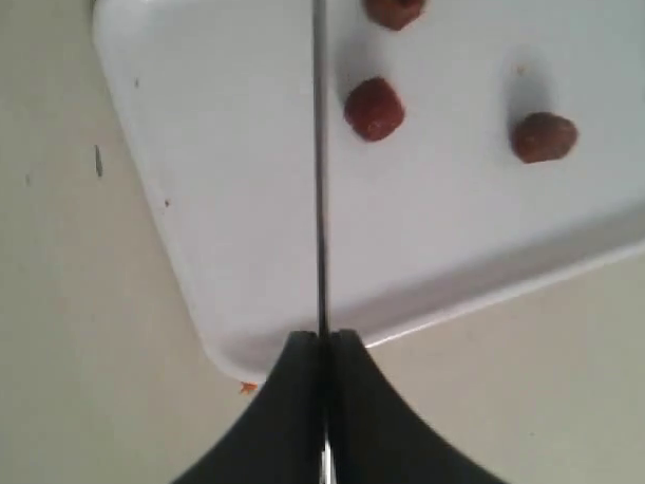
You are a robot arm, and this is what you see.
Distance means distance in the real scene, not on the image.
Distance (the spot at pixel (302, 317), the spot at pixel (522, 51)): 162 millimeters
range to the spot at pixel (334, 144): 242 millimeters
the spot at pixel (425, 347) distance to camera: 265 millimeters
